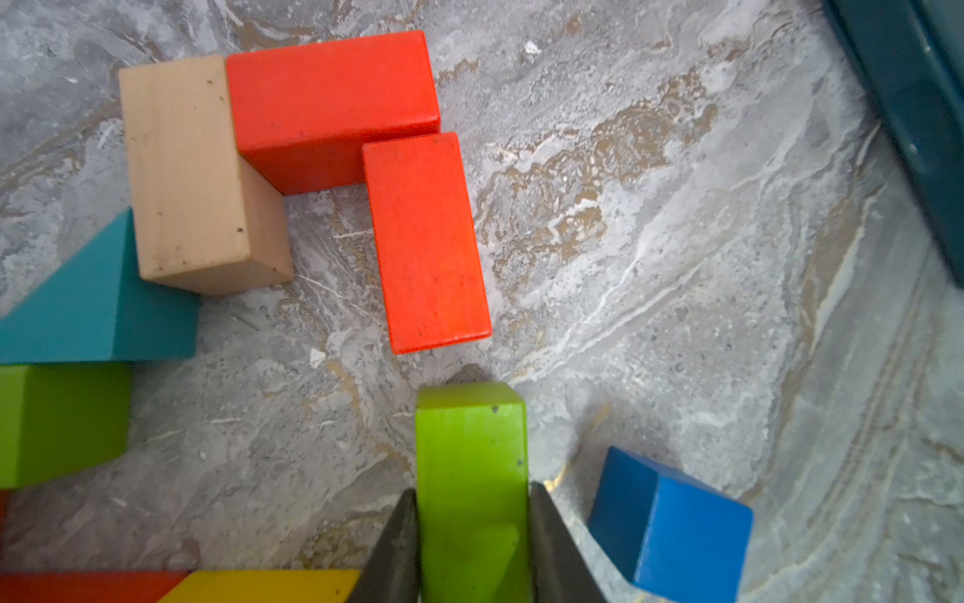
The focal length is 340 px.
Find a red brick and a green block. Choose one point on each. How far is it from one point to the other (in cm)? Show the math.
Red brick: pixel (425, 240), depth ≈ 9.7 cm
Green block: pixel (473, 459), depth ≈ 8.8 cm
Offset in the image plane ≈ 5.7 cm
Depth offset = 9.7 − 8.8 = 0.9 cm
Total distance = √(offset in the image plane² + depth offset²) = √(5.7² + 0.9²) = 5.8 cm
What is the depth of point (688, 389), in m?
0.13
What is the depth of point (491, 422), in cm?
8.9
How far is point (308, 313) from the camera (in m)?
0.12
